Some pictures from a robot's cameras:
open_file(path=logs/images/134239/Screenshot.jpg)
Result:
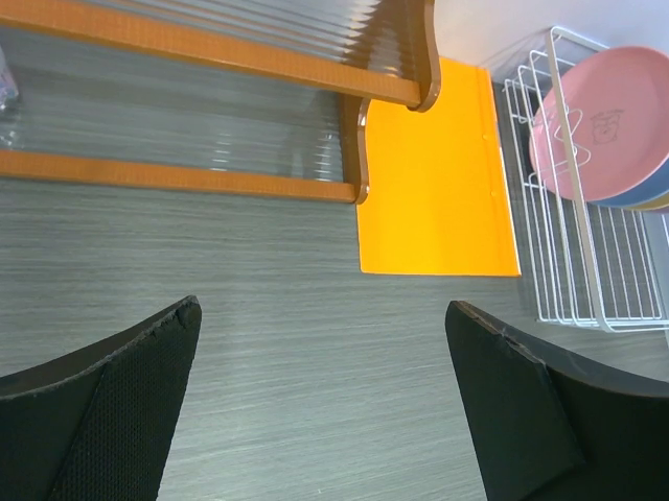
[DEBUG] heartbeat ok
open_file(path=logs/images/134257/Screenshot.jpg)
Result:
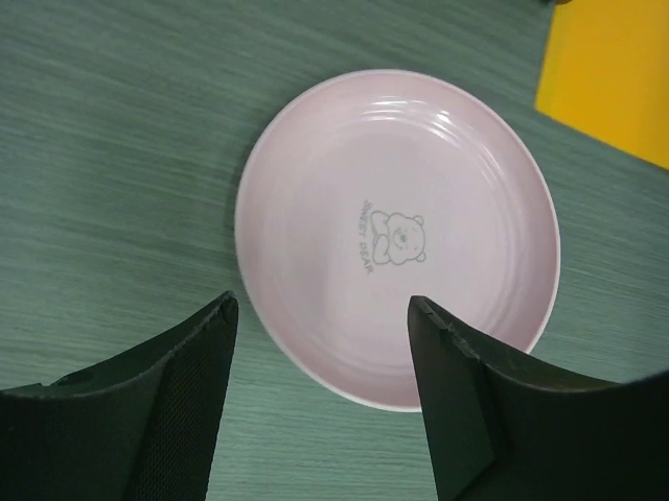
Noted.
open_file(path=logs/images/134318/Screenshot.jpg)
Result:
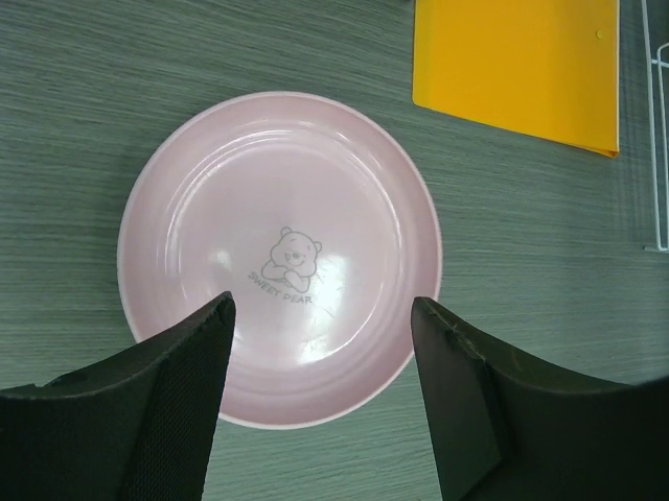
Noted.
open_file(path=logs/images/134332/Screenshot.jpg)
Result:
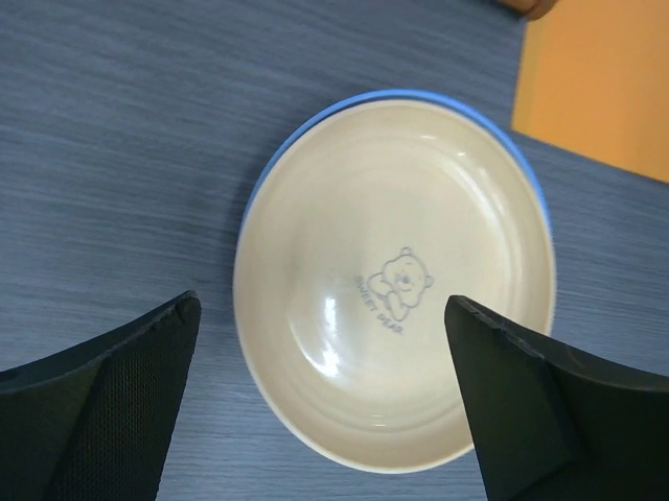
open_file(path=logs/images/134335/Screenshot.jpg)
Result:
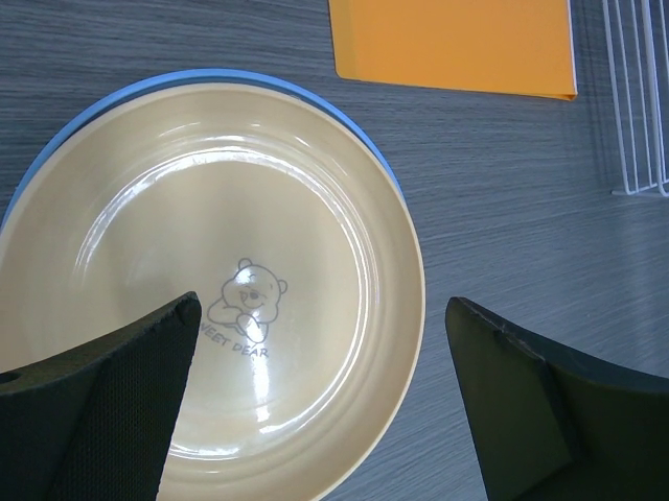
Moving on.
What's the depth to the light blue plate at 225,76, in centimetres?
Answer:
18.1 cm
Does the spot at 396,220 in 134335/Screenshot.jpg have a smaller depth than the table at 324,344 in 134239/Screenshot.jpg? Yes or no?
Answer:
yes
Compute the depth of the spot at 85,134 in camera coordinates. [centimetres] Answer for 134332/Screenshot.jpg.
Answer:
21.5 cm
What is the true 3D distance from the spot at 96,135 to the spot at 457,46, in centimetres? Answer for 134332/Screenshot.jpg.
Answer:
23.8 cm
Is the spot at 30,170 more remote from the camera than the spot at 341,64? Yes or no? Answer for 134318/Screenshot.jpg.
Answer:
no
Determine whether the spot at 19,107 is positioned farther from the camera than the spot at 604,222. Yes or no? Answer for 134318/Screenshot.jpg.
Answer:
no
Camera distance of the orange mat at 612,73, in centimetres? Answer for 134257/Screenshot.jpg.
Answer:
33.0 cm
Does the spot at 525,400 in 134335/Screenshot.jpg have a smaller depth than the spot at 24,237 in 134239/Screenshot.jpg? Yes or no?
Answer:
yes
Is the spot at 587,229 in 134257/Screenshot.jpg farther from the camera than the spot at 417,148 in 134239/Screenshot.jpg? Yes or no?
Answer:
no
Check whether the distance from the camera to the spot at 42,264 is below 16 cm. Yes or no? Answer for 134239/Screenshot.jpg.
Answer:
no
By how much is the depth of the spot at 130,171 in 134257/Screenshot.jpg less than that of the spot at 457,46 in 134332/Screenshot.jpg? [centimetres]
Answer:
6.5 cm
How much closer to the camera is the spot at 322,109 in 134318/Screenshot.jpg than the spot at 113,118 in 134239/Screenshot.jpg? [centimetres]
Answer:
14.2 cm
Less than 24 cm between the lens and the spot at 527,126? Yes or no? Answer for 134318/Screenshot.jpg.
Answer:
no
